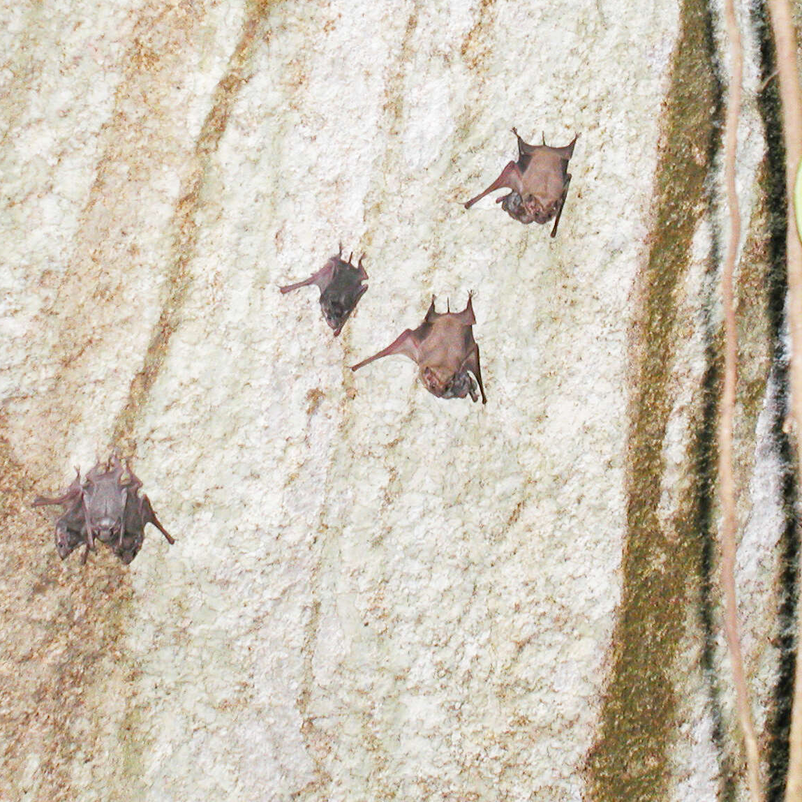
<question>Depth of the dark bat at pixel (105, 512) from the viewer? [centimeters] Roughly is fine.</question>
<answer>65cm</answer>
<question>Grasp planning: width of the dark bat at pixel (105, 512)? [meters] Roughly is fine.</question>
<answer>0.05m</answer>
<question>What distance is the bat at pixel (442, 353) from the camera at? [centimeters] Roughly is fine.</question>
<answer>70cm</answer>
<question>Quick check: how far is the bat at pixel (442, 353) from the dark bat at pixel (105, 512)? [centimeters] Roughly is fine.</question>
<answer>19cm</answer>
